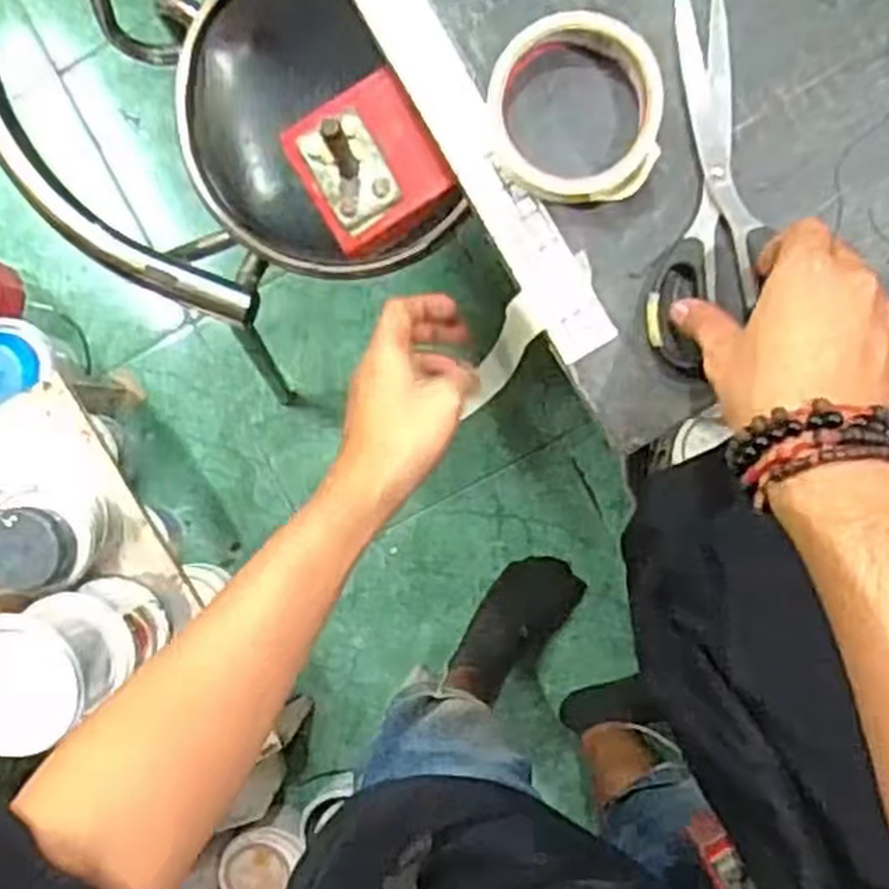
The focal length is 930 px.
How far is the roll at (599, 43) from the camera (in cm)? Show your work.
Edge pixels: (577, 10), (577, 205)
Real span: about 10.6 cm
Apparent span = 205 - 10 = 195 px
Distance = focal length * real span / apparent span = 930 * 10.6 / 195 = 50.6 cm
